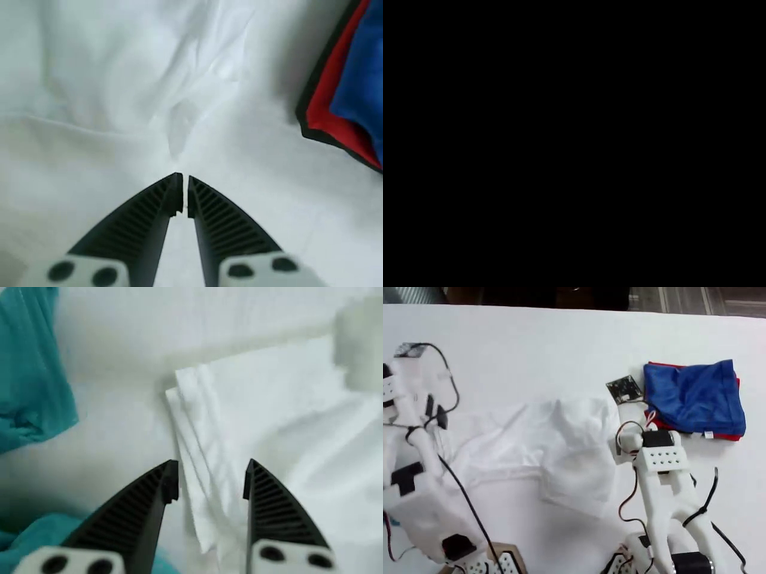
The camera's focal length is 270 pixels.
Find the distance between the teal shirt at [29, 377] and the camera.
15.1 cm
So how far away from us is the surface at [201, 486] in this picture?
18.6 cm
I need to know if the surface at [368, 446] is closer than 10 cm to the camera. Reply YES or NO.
NO
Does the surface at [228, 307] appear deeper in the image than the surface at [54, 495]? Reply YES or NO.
NO
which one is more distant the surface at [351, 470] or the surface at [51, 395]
The surface at [351, 470]
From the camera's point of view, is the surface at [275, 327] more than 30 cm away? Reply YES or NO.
NO
